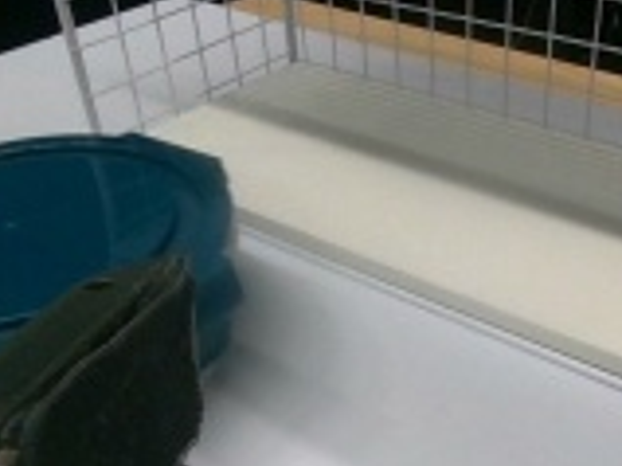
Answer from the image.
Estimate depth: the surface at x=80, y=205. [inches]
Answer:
About 12.9 inches from the camera.
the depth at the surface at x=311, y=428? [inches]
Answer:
About 12.3 inches from the camera.
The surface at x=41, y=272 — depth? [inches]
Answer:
It's roughly 11.6 inches from the lens.
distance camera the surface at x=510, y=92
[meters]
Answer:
Its depth is about 0.513 meters.
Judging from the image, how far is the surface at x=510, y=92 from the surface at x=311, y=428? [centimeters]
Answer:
Close to 28.4 centimeters.
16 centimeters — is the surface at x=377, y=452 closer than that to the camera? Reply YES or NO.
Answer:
NO.
